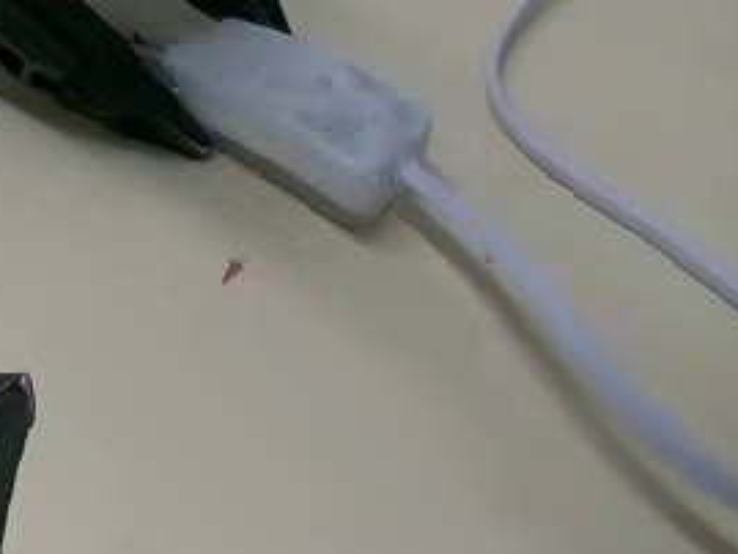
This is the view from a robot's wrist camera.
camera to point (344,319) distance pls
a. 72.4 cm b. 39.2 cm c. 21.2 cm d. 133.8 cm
c
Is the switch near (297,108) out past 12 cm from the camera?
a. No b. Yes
b
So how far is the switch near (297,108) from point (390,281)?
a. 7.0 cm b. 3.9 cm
b
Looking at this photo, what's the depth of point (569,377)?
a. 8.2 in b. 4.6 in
a
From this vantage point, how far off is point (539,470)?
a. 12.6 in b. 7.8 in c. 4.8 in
b
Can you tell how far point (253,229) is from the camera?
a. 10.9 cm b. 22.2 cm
b
